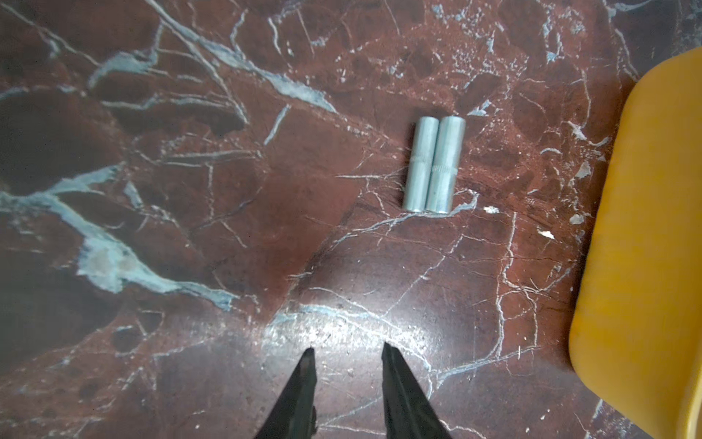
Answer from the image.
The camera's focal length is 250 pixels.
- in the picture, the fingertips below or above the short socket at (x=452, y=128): below
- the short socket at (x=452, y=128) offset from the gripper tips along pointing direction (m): 0.072
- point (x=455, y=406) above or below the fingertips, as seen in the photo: below
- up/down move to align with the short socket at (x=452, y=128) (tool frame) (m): up: 0.069
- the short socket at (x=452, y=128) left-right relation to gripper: right
